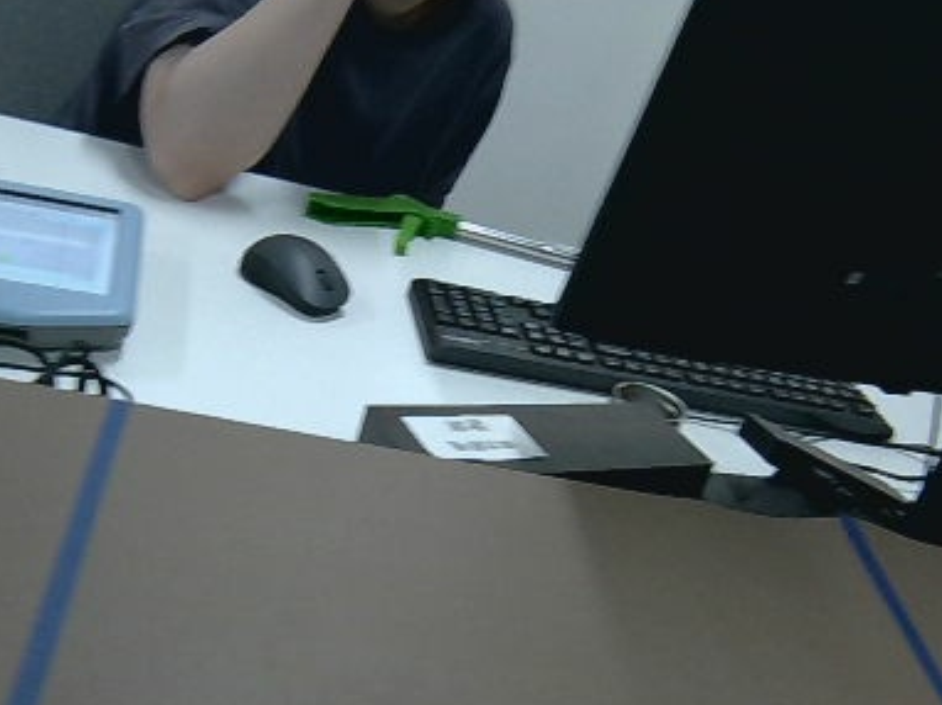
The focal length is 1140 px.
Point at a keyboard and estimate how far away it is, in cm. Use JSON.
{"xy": [472, 326], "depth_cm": 90.2}
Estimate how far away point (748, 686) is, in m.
0.492
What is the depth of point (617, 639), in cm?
49.7
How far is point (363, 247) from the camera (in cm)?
102.5
